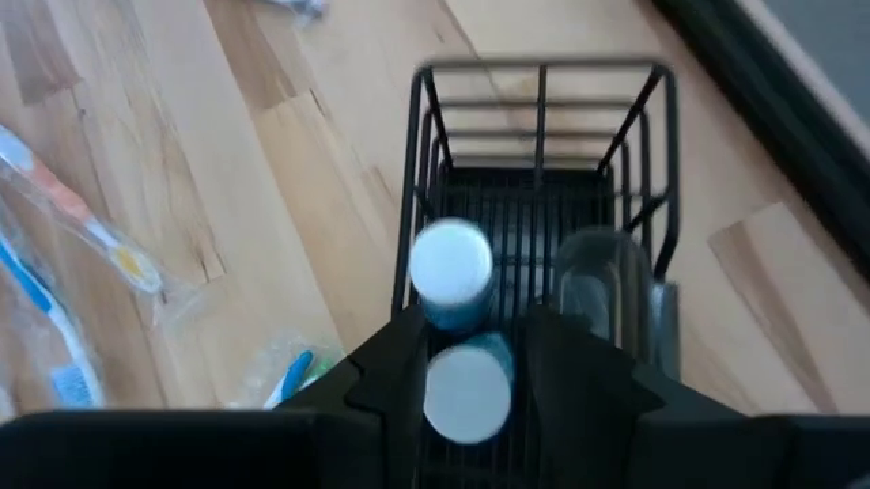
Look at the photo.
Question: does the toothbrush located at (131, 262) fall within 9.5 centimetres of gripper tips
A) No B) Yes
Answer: A

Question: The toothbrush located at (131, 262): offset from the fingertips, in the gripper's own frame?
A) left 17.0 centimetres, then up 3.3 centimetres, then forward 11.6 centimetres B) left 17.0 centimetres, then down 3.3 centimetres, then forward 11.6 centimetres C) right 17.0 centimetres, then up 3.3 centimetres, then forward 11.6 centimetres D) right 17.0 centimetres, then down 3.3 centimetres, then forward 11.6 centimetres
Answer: B

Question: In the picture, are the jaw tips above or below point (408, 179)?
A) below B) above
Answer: A

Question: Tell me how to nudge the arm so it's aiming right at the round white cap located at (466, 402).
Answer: left 0.3 centimetres, then down 1.9 centimetres

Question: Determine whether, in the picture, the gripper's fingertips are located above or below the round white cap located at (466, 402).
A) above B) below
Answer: A

